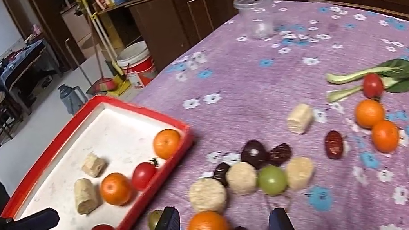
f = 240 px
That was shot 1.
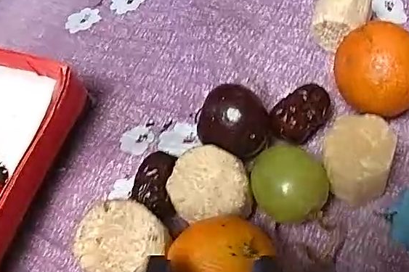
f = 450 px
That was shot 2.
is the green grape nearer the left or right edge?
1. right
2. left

1

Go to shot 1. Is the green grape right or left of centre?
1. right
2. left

1

